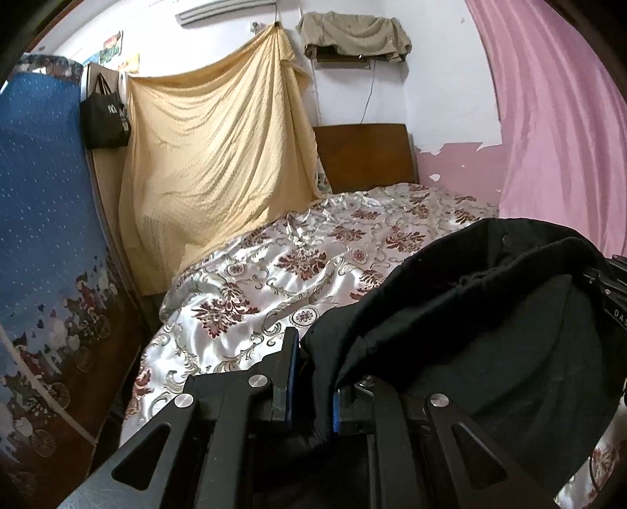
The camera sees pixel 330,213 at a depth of 1221 millimeters.
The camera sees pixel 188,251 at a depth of 987 millimeters.
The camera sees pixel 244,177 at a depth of 1097 millimeters.
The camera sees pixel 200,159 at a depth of 1051 millimeters.
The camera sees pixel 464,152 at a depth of 1051 millimeters.
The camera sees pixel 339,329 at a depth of 98 millimeters.
